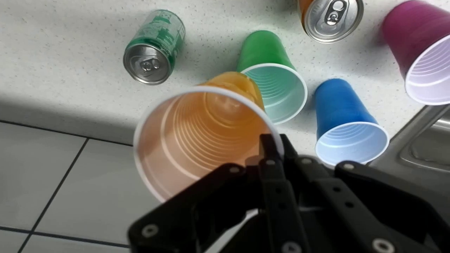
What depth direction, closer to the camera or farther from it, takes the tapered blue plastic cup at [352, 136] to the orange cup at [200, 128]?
closer
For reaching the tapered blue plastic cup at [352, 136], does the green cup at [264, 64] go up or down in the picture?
down
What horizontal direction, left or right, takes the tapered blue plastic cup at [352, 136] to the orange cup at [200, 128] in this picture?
left
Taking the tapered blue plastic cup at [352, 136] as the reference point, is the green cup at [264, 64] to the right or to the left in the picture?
left
